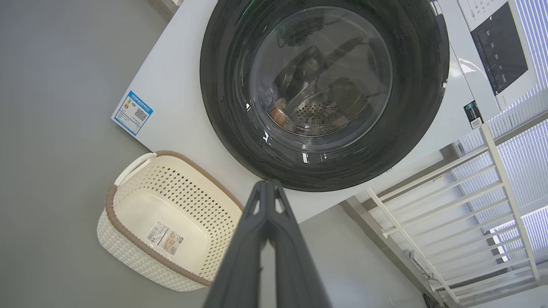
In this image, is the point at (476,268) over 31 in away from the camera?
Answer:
Yes
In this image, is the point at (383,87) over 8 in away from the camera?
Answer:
Yes
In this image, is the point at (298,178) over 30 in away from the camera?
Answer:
No
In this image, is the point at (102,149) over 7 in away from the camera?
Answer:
Yes
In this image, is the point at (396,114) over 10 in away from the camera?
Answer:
Yes
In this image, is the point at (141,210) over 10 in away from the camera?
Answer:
Yes
